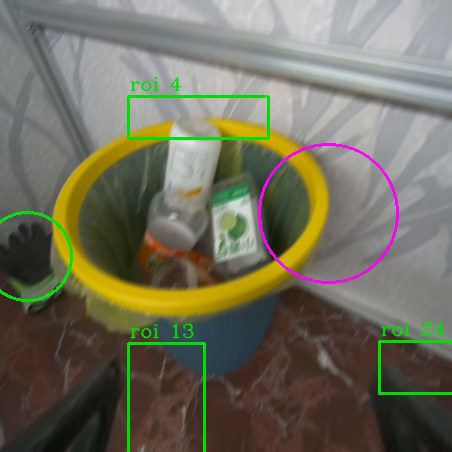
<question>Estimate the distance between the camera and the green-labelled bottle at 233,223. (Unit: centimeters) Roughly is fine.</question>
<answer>31</answer>
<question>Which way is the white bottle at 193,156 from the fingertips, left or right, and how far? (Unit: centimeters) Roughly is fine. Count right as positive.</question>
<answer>-5</answer>
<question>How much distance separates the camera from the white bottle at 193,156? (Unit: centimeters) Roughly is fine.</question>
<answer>31</answer>
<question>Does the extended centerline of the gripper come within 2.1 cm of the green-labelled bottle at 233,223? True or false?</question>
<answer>false</answer>
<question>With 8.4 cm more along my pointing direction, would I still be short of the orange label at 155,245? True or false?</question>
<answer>true</answer>
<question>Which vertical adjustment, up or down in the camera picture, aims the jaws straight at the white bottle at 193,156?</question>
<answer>up</answer>
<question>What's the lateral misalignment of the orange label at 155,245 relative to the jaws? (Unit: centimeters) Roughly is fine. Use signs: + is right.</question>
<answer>-9</answer>
